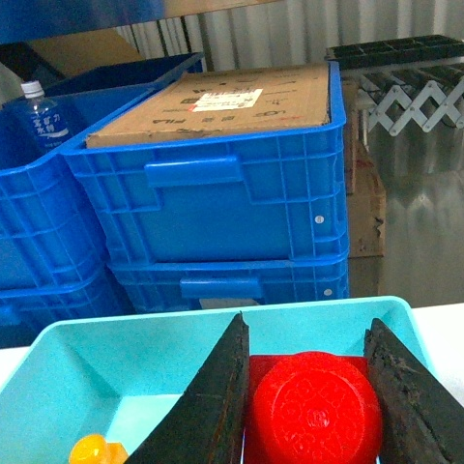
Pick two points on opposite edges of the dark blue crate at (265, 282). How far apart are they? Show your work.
Actual size ≈ 29.7 cm
Edges: (126, 289), (347, 278)
Apparent size = √((347 − 126)² + (289 − 278)²) = 221 px
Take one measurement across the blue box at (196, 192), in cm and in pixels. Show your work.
Actual size ≈ 29.9 cm
Edges: (98, 216), (343, 157)
Apparent size = √((343 − 98)² + (216 − 157)²) = 252 px
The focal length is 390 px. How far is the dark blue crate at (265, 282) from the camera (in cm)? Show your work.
Distance = focal length × actual size ÷ apparent size = 390 × 29.7 ÷ 221 = 52.4 cm
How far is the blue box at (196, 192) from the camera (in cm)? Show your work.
Distance = focal length × actual size ÷ apparent size = 390 × 29.9 ÷ 252 = 46.3 cm
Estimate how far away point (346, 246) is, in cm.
47.1
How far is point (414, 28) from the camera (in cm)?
172.8
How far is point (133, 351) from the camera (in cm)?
35.7
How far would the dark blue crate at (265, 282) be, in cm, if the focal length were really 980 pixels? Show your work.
Distance = focal length × actual size ÷ apparent size = 980 × 29.7 ÷ 221 = 131.7 cm
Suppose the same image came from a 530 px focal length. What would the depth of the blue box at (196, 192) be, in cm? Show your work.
Distance = focal length × actual size ÷ apparent size = 530 × 29.9 ÷ 252 = 62.9 cm
